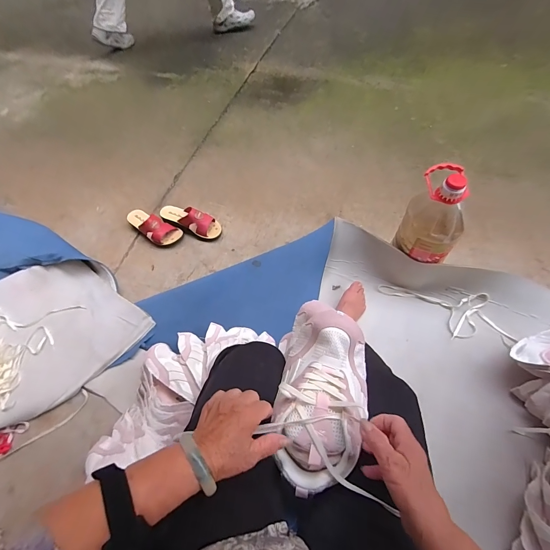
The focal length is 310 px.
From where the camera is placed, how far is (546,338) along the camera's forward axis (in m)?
0.752

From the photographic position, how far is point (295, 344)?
49.1cm

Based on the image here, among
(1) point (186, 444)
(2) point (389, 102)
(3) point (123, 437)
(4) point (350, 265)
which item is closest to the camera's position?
(1) point (186, 444)

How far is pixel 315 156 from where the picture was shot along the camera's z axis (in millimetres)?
1276

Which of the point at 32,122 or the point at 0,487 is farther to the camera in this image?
the point at 32,122

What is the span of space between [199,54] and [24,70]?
964mm

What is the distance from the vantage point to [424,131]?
4.329 feet

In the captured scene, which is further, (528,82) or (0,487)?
(528,82)

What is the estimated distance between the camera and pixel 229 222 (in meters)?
1.104

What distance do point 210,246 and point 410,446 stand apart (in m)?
0.843

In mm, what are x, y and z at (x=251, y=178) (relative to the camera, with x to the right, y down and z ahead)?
(-92, -383, 1228)

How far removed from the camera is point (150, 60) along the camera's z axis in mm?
1758

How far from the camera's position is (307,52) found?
1.678 m

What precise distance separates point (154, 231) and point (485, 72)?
5.801ft

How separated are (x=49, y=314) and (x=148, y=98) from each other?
1195 millimetres

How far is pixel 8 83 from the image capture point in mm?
1661

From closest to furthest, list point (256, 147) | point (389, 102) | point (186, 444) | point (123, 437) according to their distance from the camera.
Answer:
point (186, 444), point (123, 437), point (256, 147), point (389, 102)

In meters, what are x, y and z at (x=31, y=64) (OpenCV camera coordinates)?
(-1.370, -1.183, 1.737)

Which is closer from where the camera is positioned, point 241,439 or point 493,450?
point 241,439

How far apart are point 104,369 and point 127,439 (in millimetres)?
265

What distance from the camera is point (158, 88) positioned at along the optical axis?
5.289 feet

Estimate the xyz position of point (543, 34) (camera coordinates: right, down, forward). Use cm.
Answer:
(124.8, -111.6, 143.9)

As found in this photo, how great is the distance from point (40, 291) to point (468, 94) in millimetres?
1934
